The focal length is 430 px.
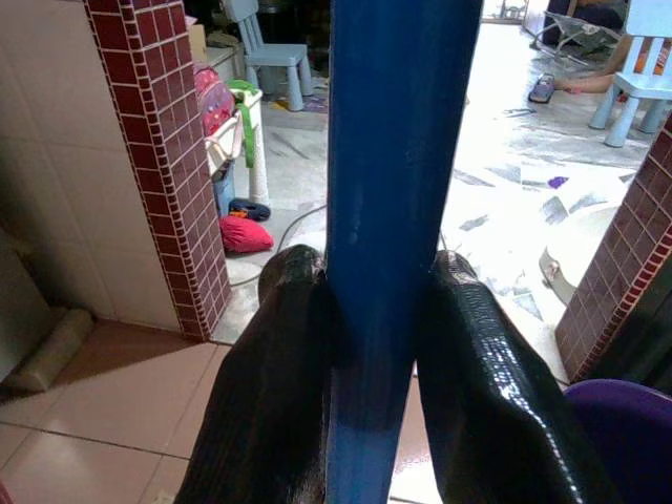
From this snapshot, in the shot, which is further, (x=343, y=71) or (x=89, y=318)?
(x=89, y=318)

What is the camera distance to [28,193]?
0.901 m

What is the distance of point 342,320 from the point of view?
0.271ft

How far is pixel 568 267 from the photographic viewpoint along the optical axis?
1148mm

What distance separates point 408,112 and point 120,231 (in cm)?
96.1

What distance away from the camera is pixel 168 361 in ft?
3.298

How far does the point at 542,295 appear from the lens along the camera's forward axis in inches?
46.15

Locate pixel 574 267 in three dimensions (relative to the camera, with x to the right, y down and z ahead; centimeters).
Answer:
(64.4, 5.3, 114.4)

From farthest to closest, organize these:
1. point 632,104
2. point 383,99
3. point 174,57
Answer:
point 632,104 → point 174,57 → point 383,99

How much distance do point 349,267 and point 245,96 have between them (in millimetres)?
1261

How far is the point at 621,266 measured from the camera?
32.16 inches

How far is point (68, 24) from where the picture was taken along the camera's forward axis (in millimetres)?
664

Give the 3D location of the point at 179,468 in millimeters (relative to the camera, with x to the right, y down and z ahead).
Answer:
(-299, 427, 827)

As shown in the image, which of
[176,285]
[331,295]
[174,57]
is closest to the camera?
[331,295]

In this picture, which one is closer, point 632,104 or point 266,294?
point 266,294

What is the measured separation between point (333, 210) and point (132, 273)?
3.324 ft

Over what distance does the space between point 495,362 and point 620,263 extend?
92.6 cm

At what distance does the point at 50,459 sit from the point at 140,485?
194mm

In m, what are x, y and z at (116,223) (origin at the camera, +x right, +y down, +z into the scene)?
(-0.455, -0.051, 0.893)

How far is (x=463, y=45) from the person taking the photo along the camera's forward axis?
0.200ft

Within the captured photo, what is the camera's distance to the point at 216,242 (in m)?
1.040

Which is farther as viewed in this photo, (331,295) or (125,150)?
(125,150)

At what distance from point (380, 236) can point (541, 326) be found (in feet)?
3.797
